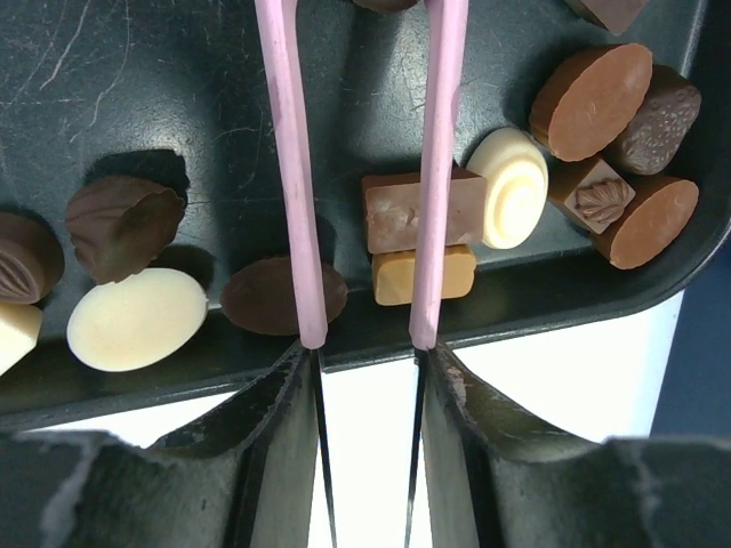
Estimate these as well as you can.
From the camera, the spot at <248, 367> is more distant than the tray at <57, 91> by 3 cm.
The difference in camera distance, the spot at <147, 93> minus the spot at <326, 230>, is -3 cm.
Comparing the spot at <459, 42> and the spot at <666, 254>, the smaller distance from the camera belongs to the spot at <459, 42>.
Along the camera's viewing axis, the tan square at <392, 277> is 15 cm out.
